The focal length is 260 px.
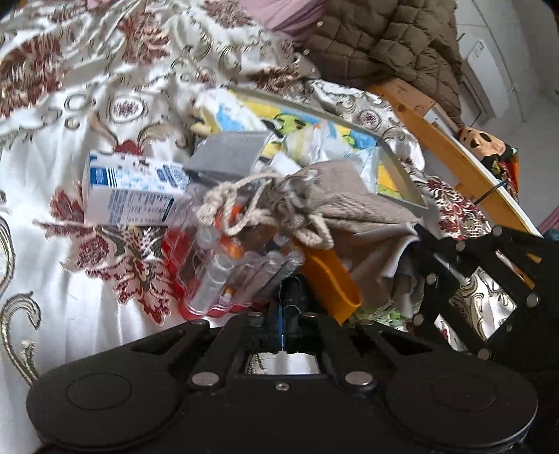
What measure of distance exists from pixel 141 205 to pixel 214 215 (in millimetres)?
77

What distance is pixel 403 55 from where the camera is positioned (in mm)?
597

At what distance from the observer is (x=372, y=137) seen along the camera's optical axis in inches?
21.32

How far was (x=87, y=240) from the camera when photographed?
14.6cm

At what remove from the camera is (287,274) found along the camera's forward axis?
0.592ft

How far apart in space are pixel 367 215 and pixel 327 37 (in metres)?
0.88

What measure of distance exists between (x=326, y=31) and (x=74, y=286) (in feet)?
3.35

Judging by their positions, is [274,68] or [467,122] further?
[467,122]

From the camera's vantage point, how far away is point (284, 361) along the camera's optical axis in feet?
0.59

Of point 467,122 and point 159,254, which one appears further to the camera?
point 467,122

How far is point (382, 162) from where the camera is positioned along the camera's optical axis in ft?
1.64

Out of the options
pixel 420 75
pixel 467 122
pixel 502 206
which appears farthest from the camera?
pixel 467 122

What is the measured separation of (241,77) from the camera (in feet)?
1.81

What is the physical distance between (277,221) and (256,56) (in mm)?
585

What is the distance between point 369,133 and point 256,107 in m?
0.26

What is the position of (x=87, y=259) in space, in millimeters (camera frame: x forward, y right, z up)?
(136, -128, -11)

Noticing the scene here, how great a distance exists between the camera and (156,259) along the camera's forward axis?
18.6 cm

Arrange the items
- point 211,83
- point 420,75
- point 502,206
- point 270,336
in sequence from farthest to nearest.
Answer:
1. point 420,75
2. point 211,83
3. point 502,206
4. point 270,336

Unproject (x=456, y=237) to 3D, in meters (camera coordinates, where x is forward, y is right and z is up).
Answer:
(0.364, 0.287, 0.008)

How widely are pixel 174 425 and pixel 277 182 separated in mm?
166

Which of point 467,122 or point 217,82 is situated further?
point 467,122

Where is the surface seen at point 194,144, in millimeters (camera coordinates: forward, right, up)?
(285, -106, 118)

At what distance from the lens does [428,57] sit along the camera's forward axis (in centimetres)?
64.9
